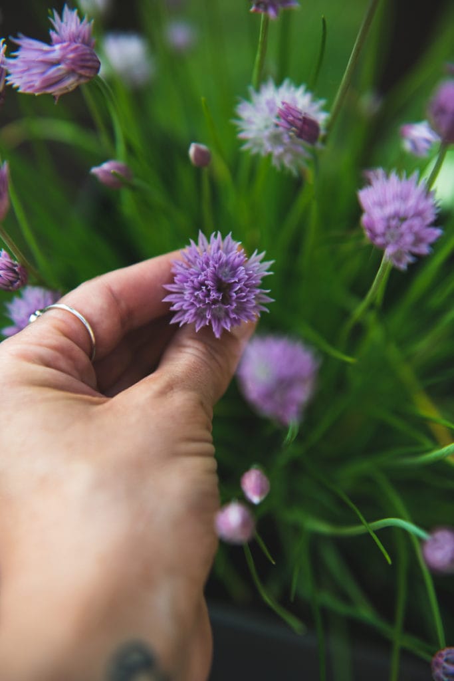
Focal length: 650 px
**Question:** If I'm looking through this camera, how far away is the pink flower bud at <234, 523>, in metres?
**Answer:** That's 0.20 metres.

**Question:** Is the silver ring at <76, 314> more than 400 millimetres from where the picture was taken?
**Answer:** nope

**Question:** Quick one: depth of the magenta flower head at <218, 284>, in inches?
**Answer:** It's 7 inches away.

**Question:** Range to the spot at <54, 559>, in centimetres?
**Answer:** That's 15 centimetres.

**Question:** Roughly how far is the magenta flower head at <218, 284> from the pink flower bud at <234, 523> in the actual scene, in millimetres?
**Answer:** Straight line: 74 millimetres.

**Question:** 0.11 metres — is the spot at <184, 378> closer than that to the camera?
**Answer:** nope

